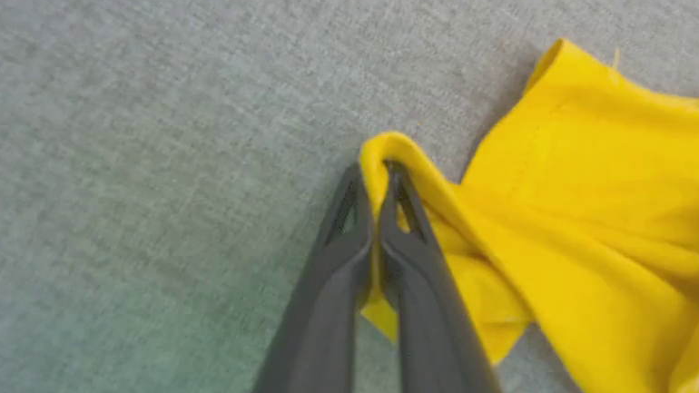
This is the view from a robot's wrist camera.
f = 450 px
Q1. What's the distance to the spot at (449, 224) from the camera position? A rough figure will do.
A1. 11 cm or so.

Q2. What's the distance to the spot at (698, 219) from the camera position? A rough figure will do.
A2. 12 cm or so.

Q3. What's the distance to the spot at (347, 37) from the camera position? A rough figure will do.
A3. 10 cm or so.

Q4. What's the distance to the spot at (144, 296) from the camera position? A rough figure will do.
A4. 10 cm or so.

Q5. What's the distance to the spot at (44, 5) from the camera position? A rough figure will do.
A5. 9 cm or so.

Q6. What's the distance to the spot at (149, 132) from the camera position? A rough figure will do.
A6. 9 cm or so.

